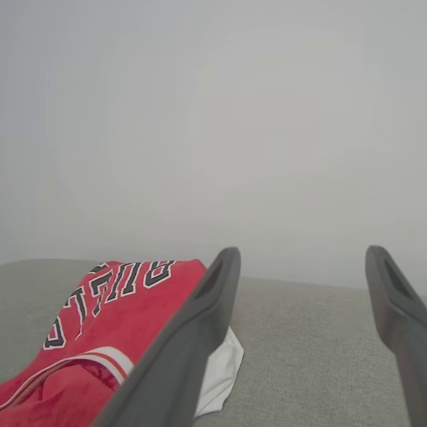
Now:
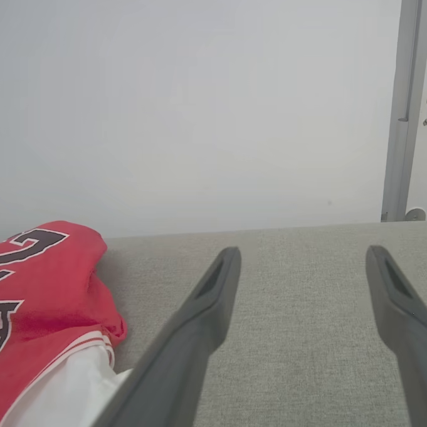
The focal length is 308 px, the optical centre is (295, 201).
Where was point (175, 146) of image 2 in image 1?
[307, 201]
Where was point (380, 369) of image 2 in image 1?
out of view
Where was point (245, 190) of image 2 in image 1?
[364, 250]
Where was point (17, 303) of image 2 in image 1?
hidden
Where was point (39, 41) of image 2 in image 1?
[215, 105]
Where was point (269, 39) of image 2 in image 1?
[414, 114]
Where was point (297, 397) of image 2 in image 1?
out of view
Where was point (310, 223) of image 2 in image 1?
[426, 293]
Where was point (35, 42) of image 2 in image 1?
[212, 105]
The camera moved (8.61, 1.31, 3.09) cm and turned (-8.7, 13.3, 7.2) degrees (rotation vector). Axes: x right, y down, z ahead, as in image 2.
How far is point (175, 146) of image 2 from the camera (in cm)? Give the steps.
In image 1: (307, 201)
Lens distortion: small
Without the rotation = (307, 201) rotated by (8.7, -13.3, -7.2) degrees = (231, 156)
Shift in x = 231 − 175 = 56 px
Pixels from centre = 231 − 295 = -64 px
Depth = (focal length × move right − pixels from centre × move ahead) / shift = (308 × 8.61 − (-64) × 3.09) / 56 = (2651.88 − (-197.76)) / 56 = 2849.64 / 56 = 50.9 cm
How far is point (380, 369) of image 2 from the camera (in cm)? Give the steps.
In image 1: out of view, so can't triangulate
Estimated depth ≈ 23.8 cm
